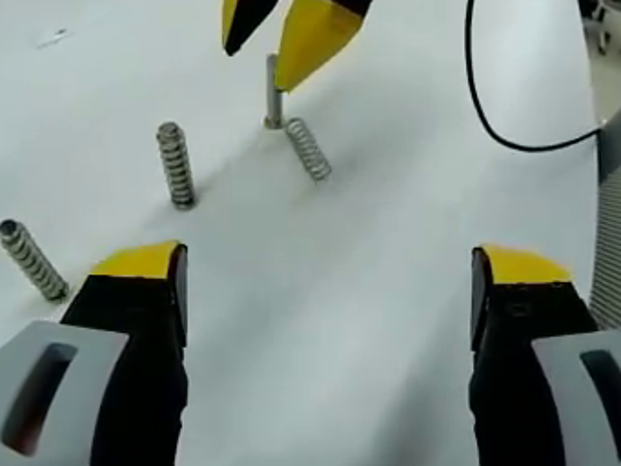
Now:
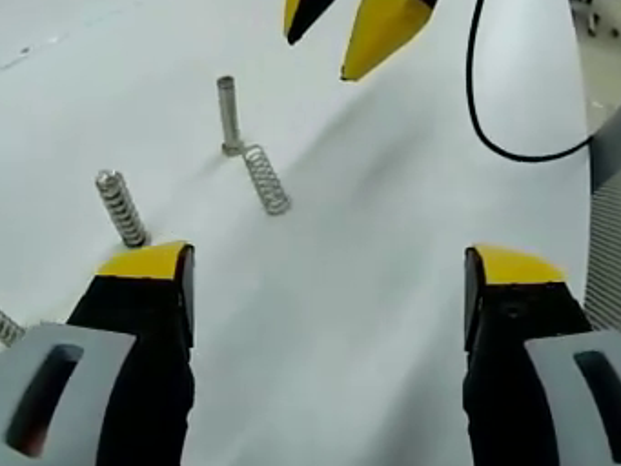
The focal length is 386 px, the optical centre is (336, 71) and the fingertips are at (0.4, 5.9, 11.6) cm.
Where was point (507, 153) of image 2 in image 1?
[518, 143]
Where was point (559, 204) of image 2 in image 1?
[566, 200]
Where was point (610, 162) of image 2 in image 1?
[617, 153]
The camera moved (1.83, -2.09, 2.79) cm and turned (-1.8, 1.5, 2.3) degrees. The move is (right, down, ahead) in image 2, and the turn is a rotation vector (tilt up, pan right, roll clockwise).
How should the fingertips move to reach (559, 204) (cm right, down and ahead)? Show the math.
Same point in image 1: (566, 200)
Lens distortion: too large to triangulate
Depth ≈ 22.5 cm
Right of the camera ≈ 15.6 cm
Down from the camera ≈ 9.3 cm
Offset = (right, down, depth) - fingertips = (15.6, 9.3, 22.5) - (0.4, 5.9, 11.6) = (15.2, 3.4, 10.9) cm
Between the fingers? no
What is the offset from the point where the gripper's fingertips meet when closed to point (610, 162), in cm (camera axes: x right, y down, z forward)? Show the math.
Same point in image 1: (617, 153)
Lens distortion: too large to triangulate
Depth ≈ 24.9 cm
Right of the camera ≈ 22.3 cm
Down from the camera ≈ 7.4 cm
Offset = (right, down, depth) - fingertips = (22.3, 7.4, 24.9) - (0.4, 5.9, 11.6) = (21.9, 1.5, 13.3) cm
Between the fingers? no
